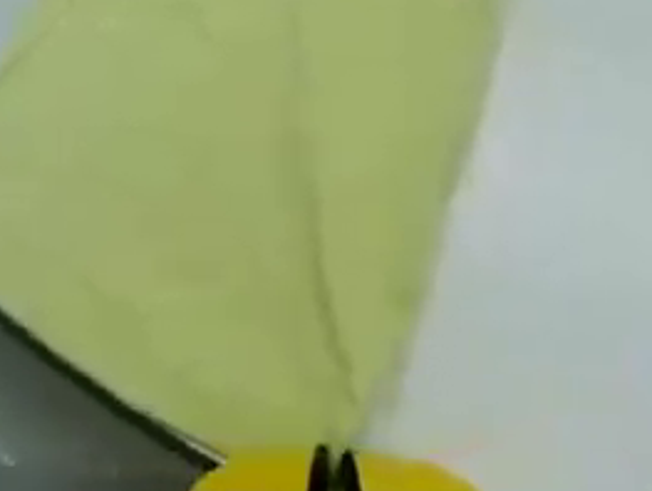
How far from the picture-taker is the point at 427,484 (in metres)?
0.096

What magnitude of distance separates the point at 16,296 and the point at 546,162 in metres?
0.214

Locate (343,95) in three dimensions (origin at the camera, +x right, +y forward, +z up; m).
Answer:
(0.005, 0.160, 0.047)

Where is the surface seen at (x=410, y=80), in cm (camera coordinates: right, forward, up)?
(2.5, 15.1, 4.9)

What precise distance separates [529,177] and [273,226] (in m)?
0.073

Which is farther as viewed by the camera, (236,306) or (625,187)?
(236,306)

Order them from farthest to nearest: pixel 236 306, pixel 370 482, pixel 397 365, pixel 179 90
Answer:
pixel 179 90 > pixel 236 306 > pixel 397 365 > pixel 370 482

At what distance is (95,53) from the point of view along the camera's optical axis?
247 millimetres

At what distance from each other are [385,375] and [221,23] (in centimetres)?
15.8

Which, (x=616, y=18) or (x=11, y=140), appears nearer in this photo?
(x=616, y=18)

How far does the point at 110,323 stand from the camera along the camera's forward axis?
171mm

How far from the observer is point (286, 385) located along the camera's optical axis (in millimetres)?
134

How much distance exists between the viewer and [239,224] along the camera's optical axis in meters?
0.160

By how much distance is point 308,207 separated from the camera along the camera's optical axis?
0.151m

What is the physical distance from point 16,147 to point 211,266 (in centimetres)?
17.7

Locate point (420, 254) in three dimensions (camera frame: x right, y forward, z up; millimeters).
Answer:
(24, 131, -2)

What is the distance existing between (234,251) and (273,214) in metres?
0.017

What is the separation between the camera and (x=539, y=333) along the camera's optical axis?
112 millimetres

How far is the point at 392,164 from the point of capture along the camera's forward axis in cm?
14.3

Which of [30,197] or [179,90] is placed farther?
[30,197]

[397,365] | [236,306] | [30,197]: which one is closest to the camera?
[397,365]

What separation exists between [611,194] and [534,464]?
0.066 meters

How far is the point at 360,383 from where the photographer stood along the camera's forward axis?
4.96 inches
